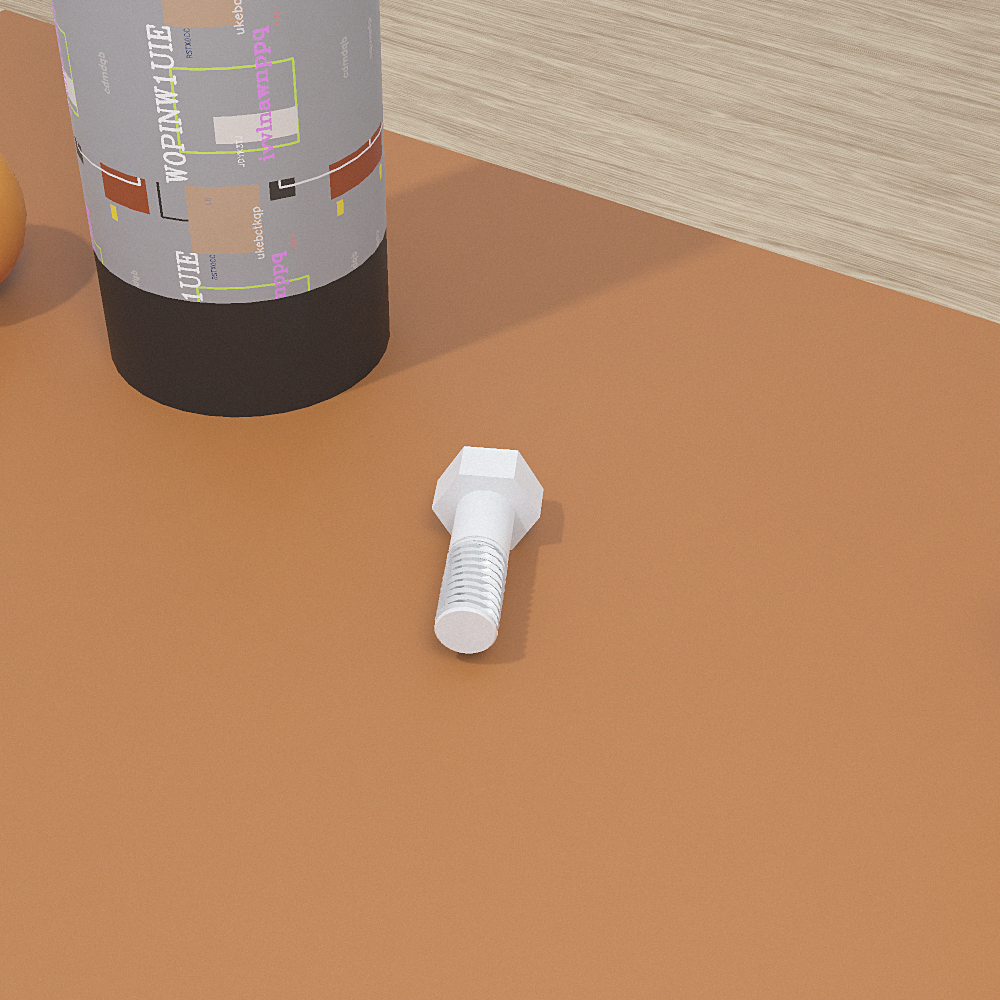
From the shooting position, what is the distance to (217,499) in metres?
0.44

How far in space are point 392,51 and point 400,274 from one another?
6.413 ft

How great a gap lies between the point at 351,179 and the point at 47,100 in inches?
9.46

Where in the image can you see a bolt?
[482, 538]

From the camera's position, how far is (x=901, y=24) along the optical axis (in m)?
2.50

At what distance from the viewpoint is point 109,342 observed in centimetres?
48.8

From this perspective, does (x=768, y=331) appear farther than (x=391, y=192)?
No

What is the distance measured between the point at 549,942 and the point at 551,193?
318 mm

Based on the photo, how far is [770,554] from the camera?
42.9 cm

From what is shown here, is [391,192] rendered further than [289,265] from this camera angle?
Yes

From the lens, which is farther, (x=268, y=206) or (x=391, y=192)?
(x=391, y=192)

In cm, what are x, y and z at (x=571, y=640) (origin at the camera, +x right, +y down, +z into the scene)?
(1.8, 3.6, 40.2)

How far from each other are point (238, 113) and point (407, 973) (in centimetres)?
21.9

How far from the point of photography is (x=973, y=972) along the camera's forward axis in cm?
33.0

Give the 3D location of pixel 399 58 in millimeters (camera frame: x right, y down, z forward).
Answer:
(-150, -659, 2372)

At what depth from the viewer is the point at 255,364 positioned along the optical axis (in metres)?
0.46

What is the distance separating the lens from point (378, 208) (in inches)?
18.26

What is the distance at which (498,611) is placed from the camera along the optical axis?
39.0 centimetres
